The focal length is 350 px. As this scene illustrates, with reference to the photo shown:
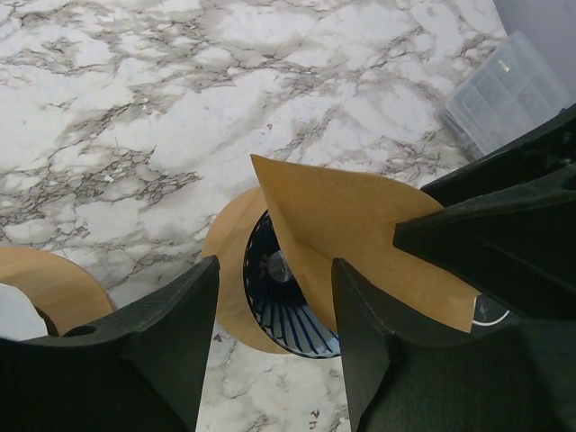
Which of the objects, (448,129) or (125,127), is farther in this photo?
(448,129)

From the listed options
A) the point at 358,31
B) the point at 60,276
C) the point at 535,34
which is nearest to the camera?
the point at 60,276

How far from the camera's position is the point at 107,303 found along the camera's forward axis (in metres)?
0.211

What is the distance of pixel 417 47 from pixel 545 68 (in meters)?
0.206

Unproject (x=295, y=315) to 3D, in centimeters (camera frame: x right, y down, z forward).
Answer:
(0.3, 6.1, 22.8)

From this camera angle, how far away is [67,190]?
34.2 centimetres

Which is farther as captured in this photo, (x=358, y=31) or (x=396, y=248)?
(x=358, y=31)

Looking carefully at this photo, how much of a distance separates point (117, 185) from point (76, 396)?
34.1cm

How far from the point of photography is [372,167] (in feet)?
1.499

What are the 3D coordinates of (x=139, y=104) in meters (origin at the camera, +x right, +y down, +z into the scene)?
(-0.164, -0.124, 0.377)

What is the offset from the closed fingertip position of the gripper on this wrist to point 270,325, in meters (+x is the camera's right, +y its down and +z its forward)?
(-0.004, 0.038, 0.041)

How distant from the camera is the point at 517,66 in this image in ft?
1.698

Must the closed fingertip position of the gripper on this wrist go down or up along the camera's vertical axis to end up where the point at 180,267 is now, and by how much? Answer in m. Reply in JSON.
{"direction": "down", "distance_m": 0.030}

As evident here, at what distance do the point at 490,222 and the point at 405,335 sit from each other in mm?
87

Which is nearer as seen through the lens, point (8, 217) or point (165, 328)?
point (165, 328)

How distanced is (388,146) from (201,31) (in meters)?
0.273

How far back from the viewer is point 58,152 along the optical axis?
345mm

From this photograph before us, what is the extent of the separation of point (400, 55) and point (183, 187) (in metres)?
0.364

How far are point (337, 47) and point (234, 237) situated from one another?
350mm

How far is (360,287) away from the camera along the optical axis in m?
0.106

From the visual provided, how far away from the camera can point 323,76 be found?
1.499ft

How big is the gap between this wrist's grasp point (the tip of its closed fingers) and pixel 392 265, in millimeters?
61

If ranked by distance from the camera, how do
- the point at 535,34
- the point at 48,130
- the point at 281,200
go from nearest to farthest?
1. the point at 281,200
2. the point at 48,130
3. the point at 535,34

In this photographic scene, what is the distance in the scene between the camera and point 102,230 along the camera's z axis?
34.6 cm

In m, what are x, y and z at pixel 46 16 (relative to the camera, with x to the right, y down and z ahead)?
(-0.254, -0.212, 0.363)

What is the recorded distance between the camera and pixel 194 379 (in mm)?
109

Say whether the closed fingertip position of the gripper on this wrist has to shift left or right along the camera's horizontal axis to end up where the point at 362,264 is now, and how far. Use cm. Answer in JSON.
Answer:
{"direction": "right", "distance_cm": 4.2}
